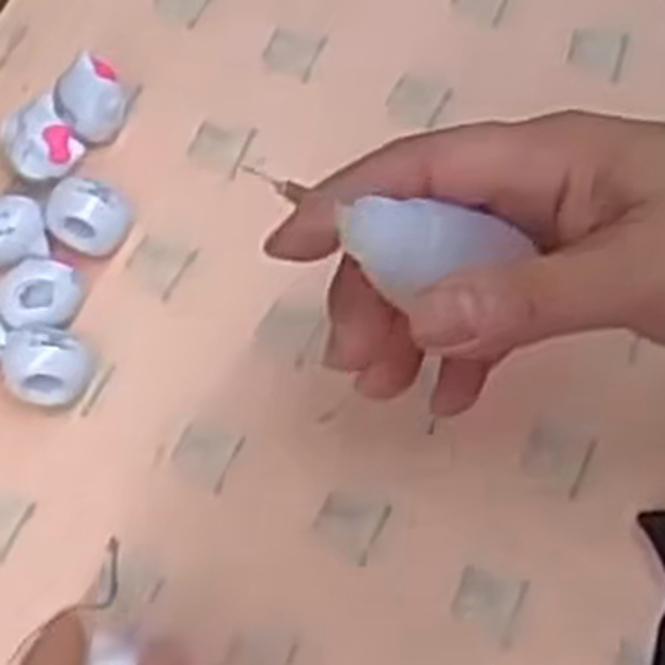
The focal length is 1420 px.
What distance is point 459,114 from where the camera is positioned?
1.483 ft

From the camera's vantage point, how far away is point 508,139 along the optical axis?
341mm

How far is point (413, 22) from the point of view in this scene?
46.0cm

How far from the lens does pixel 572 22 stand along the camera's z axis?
0.460 meters

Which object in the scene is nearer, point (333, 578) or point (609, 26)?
point (333, 578)

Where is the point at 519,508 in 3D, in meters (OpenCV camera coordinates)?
(0.052, 0.049, 0.405)

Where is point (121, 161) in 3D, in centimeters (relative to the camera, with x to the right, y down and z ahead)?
(-6.6, -5.4, 44.3)

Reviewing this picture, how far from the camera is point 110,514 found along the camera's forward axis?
0.406 meters

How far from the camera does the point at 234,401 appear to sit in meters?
0.417

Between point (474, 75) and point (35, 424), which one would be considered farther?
point (474, 75)

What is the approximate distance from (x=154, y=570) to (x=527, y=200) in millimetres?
149

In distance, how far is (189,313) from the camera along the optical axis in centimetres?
42.7

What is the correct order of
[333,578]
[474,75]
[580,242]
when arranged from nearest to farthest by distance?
1. [580,242]
2. [333,578]
3. [474,75]

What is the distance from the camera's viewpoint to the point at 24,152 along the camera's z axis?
427 millimetres

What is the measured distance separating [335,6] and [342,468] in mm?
155

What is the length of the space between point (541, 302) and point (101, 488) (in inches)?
5.72

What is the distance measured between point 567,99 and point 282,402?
0.135 metres

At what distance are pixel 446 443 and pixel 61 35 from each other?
182mm

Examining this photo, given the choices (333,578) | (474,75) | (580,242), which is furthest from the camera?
(474,75)

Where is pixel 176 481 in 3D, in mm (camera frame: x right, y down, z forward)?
(-45, 42, 411)

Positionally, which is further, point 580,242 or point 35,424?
point 35,424

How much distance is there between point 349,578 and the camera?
0.399 metres
